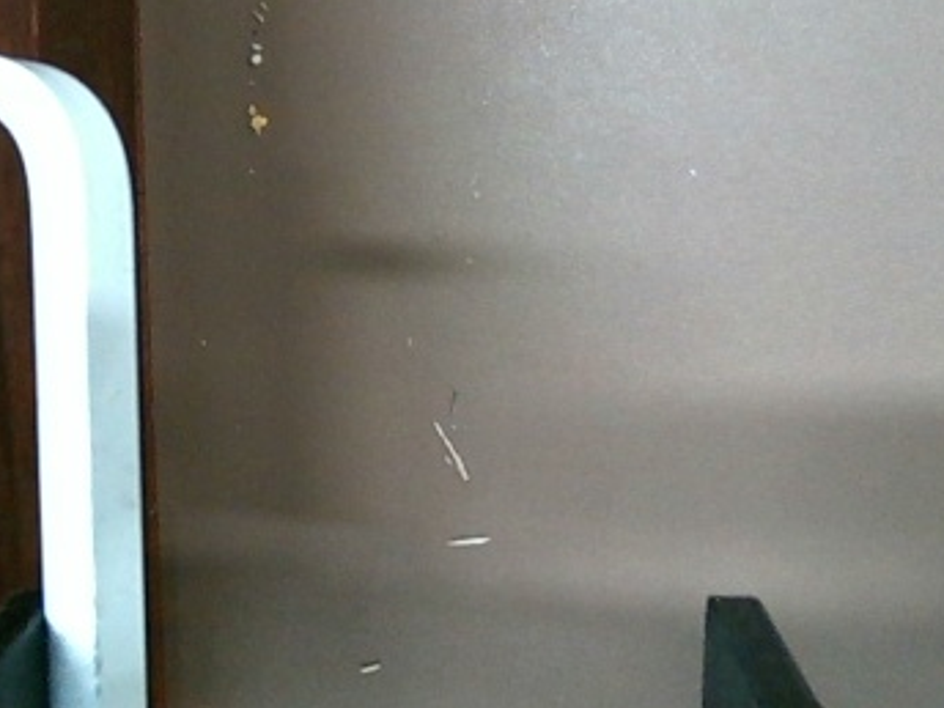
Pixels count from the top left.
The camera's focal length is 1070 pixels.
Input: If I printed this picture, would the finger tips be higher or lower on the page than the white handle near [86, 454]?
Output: lower
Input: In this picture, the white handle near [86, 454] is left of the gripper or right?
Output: left
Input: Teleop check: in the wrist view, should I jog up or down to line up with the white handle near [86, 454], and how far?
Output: up 3.5 cm
